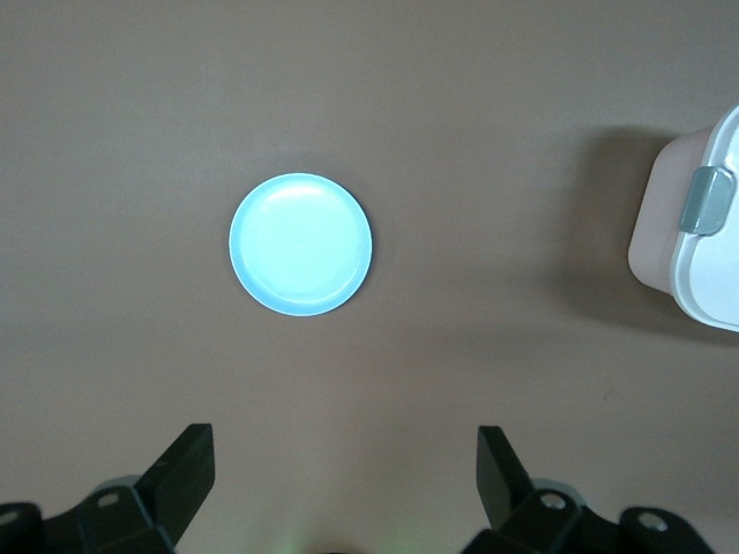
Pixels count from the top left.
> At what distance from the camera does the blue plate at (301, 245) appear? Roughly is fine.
around 59 centimeters
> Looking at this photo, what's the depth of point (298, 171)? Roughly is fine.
around 58 centimeters
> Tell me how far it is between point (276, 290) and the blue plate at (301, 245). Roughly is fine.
around 7 centimeters
